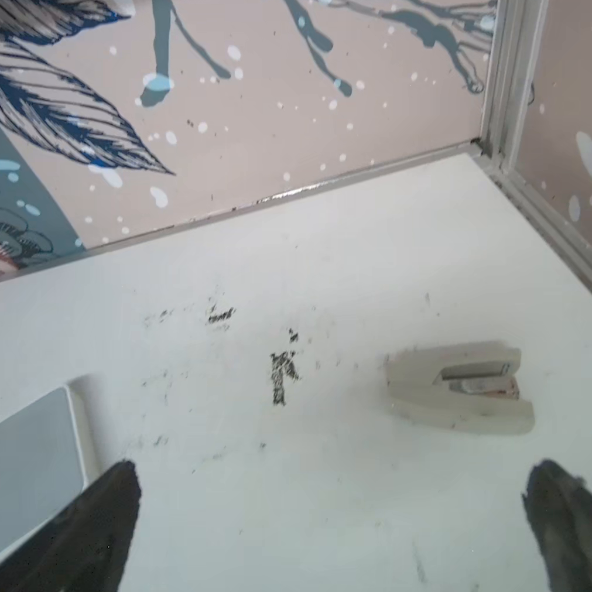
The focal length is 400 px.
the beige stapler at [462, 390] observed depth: 0.285 m.
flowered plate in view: No.
